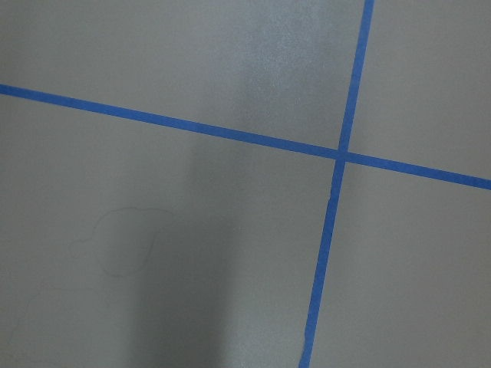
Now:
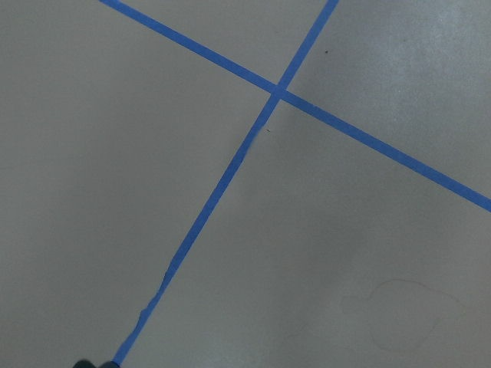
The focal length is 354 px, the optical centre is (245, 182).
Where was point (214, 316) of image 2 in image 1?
out of view
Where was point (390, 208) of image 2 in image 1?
[85, 163]
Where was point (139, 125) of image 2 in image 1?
out of view
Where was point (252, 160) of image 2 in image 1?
out of view
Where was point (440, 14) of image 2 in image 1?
out of view
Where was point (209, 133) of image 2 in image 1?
out of view
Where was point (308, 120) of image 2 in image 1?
out of view
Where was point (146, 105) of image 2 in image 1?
out of view
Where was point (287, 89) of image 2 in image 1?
out of view
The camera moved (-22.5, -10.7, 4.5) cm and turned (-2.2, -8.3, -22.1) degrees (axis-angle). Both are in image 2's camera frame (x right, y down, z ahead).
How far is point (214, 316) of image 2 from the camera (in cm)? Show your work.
Match in image 1: out of view, so can't triangulate
Estimated depth ≈ 34.7 cm
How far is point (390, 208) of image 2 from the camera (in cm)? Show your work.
Match in image 1: (85, 163)
Lens distortion: small
With the camera's turn undone = (85, 163) rotated by (2.2, 8.3, 22.1) degrees = (162, 104)
Disparity in x = 162 - 390 = -228 px
Pixels from centre = 162 - 245 = -83 px
Depth = (focal length * move right - pixels from centre * move ahead) / disparity = (354 * (-22.5) - (-83) * 4.5) / (-228) = (-7965 - (-373.5)) / (-228) = -7591.5 / (-228) = 33.3 cm
